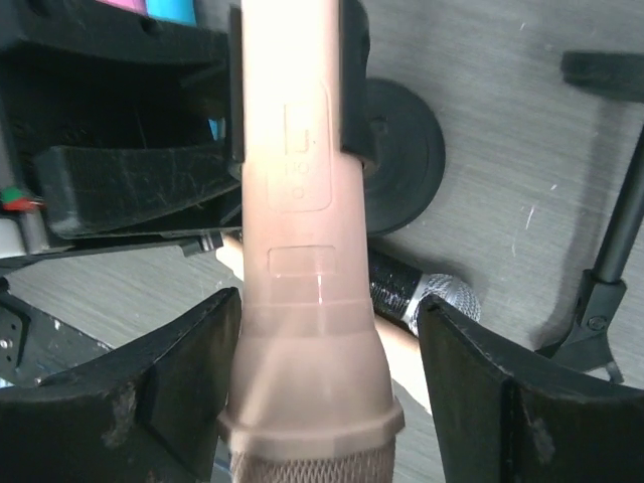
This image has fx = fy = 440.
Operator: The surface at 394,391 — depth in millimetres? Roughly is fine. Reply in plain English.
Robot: It's roughly 357 mm from the lens.
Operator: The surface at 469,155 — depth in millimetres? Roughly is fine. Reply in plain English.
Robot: It's roughly 304 mm from the lens.
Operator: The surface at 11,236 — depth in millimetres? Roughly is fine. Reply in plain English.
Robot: It's roughly 124 mm from the lens.
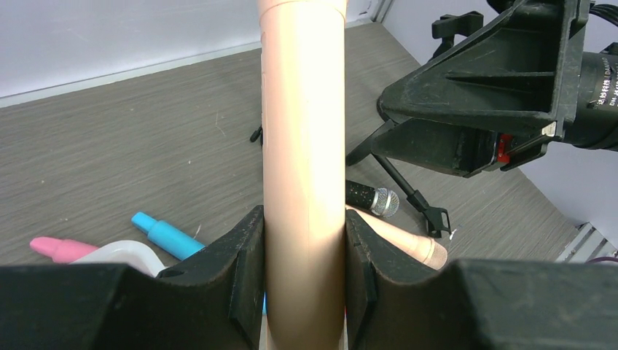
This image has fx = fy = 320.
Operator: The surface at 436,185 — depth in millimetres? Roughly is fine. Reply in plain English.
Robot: It's roughly 628 mm from the lens.
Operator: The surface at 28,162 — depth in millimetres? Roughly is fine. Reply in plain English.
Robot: It's roughly 458 mm from the lens.
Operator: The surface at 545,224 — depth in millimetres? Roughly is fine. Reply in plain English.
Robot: It's roughly 649 mm from the lens.
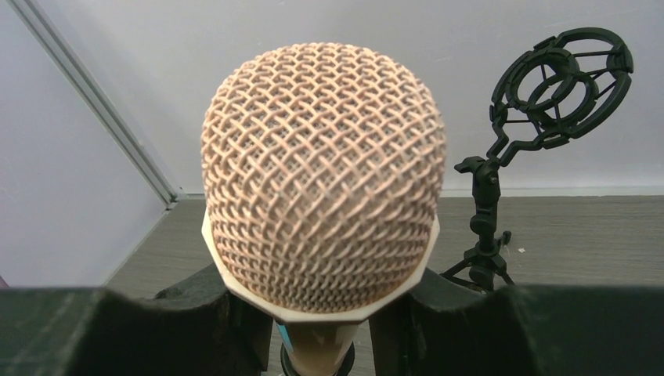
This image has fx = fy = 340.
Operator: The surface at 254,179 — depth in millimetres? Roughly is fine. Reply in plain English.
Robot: It's roughly 62 mm from the lens.
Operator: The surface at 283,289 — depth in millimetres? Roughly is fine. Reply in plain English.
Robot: It's roughly 68 mm from the lens.
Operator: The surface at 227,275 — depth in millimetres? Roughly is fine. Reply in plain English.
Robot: It's roughly 74 mm from the lens.
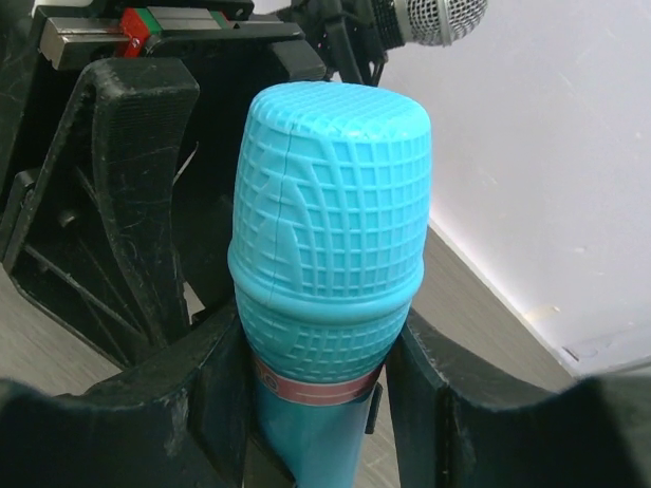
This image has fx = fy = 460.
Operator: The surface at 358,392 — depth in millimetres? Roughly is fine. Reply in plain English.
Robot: It's roughly 114 mm from the lens.
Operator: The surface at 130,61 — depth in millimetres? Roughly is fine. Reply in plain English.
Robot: It's roughly 96 mm from the lens.
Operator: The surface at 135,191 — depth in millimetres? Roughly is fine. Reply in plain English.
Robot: It's roughly 110 mm from the lens.
